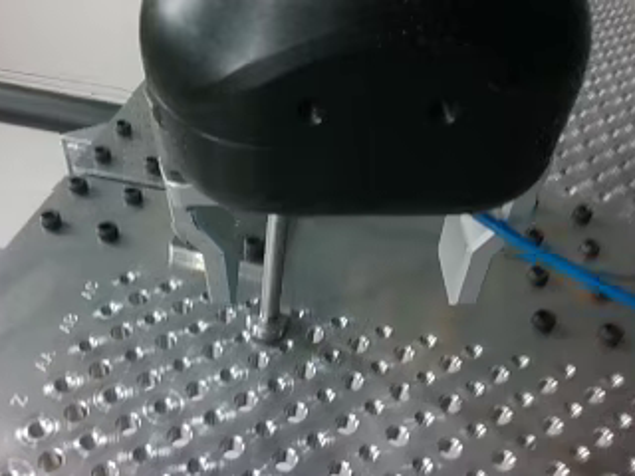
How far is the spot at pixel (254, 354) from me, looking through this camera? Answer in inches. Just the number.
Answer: 10.0
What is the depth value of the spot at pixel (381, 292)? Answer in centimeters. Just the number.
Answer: 29.0
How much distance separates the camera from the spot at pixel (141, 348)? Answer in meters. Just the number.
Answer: 0.251
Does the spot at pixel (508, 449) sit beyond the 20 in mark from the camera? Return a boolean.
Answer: False
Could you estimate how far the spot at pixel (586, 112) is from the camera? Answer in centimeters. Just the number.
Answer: 44.1
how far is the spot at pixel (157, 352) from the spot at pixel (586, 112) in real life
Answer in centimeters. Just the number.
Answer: 34.9
